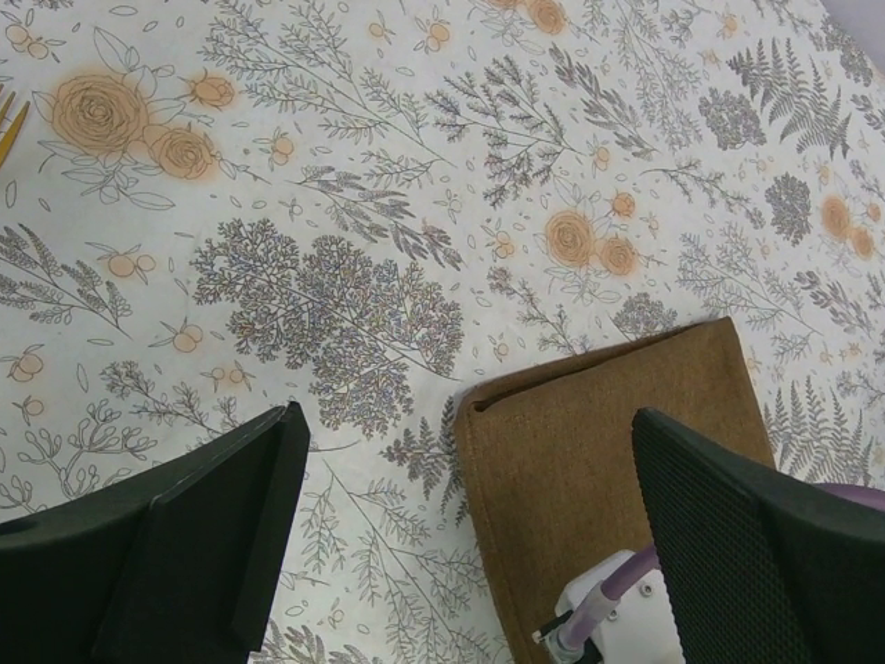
Q1. Going by the photo, to move the fabric at x=542, y=421 to where the floral table cover at x=339, y=204 is, would you go right or left? Format: JSON
A1. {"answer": "left"}

Q2. Assuming the floral table cover at x=339, y=204 stays put, should the fabric at x=542, y=421 be carried down or up in the picture to reach it? Format: JSON
A2. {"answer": "up"}

